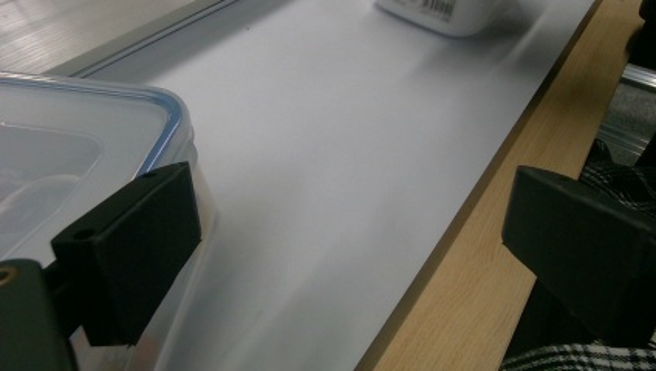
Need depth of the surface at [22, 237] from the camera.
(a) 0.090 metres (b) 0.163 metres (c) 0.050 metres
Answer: (b) 0.163 metres
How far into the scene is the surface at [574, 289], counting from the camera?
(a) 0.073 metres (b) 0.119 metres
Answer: (a) 0.073 metres
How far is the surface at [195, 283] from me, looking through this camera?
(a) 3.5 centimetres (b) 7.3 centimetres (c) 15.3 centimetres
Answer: (c) 15.3 centimetres
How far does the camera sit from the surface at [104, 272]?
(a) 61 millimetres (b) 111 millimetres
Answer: (a) 61 millimetres
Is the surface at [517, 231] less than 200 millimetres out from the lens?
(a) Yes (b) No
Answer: (a) Yes
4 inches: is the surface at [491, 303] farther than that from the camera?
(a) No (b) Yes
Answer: (b) Yes
